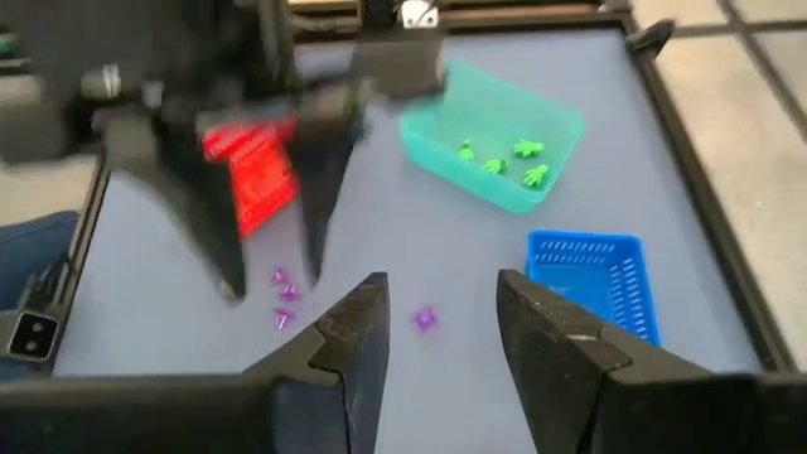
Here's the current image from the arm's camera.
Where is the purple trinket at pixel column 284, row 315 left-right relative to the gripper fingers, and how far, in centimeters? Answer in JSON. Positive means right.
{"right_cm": -13.8}
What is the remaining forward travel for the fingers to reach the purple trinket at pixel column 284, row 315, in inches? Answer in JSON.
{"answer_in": 10.9}
